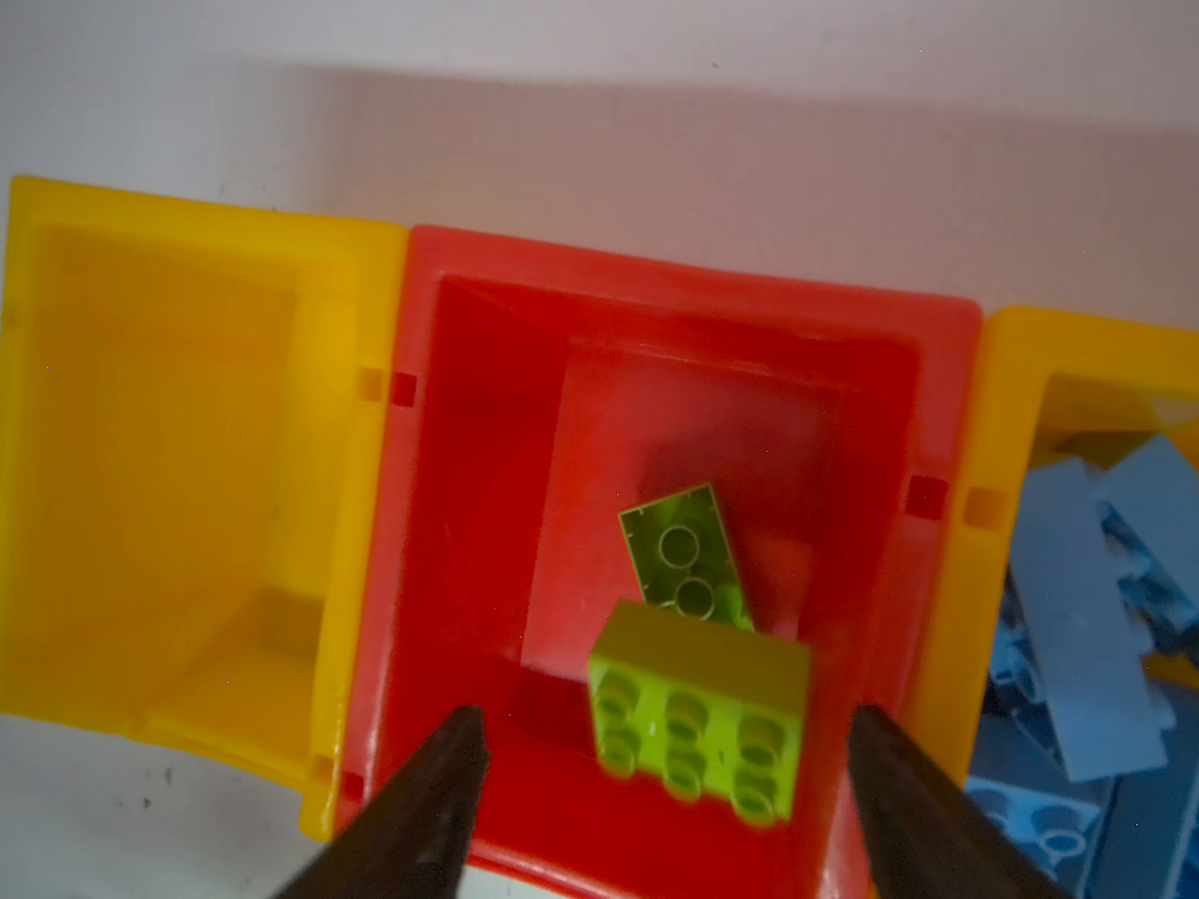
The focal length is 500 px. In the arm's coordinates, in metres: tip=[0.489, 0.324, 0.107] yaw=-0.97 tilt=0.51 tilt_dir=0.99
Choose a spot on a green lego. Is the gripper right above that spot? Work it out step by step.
Green lego: pixel (700, 691)
Spot straight below the gripper: (675, 685)
Error right in the picture: about 0.005 m
Error up in the picture: about -0.001 m
Picture right, in the arm's axes = (cos(yaw), sin(yaw)) = (cos(-0.97), sin(-0.97)) = (0.565, -0.825)
Picture up, in the arm's axes = (-sin(yaw), cos(yaw)) = (0.825, 0.565)
Move = error right * picture right + error up * picture up = 0.005 * (0.565, -0.825) + (-0.001) * (0.825, 0.565) = (0.002, -0.005) m
Target = tip + move = (0.489, 0.324) + (0.002, -0.005) = (0.491, 0.319) m
Length of the move = sqrt(0.002^2 + (-0.005)^2) = 0.005 m
Lined up (within 0.02 m)? 0.005 < 0.02, so yes
